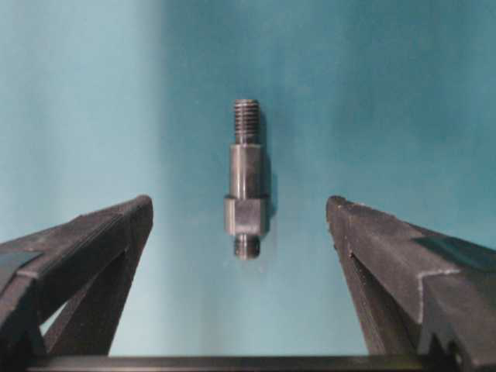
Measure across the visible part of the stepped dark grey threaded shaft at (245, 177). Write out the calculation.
Physical size: about 6.8 cm
Edges: (245, 99), (245, 259)
Apparent size = 259 - 99 = 160 px
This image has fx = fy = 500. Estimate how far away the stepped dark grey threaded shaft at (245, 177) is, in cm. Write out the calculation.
Distance = focal length * physical size / apparent size = 500 * 6.8 / 160 = 21.2 cm
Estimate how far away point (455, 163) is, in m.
0.222
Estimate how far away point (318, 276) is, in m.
0.232
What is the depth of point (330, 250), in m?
0.230
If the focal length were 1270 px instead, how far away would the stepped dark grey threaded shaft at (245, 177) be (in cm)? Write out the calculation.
Distance = focal length * physical size / apparent size = 1270 * 6.8 / 160 = 54.0 cm
